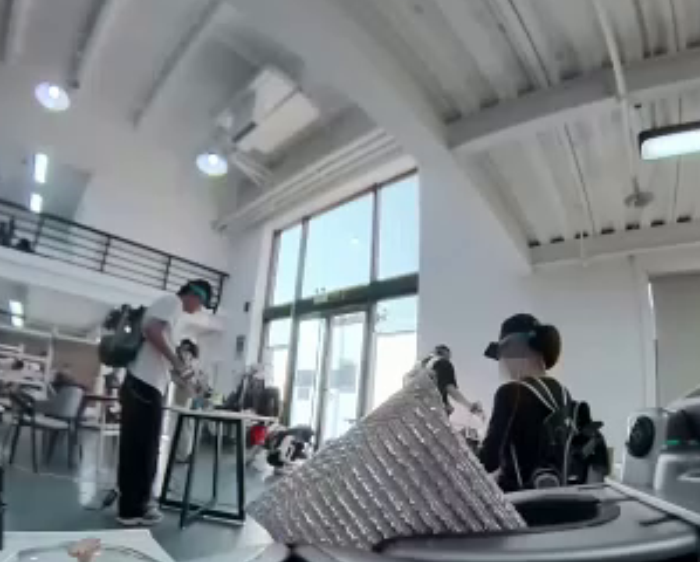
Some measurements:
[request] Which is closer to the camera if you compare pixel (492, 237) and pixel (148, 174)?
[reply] Pixel (492, 237) is closer to the camera.
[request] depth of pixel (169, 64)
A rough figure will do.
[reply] Roughly 15 ft.
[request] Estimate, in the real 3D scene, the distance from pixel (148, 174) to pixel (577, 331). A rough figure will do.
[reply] I get 23 ft.
